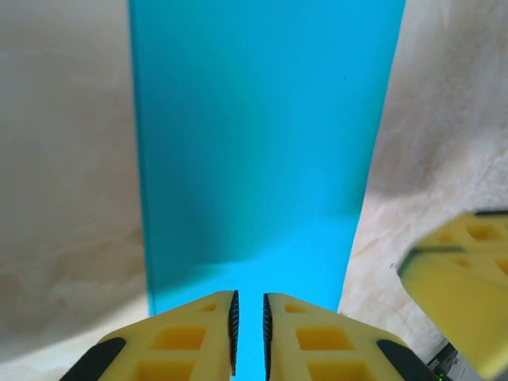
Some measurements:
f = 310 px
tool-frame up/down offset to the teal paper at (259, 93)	5.8 centimeters up
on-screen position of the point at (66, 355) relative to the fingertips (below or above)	below
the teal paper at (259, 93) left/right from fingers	0.2 centimeters right
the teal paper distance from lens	9.4 centimeters
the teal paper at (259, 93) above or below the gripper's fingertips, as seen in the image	above
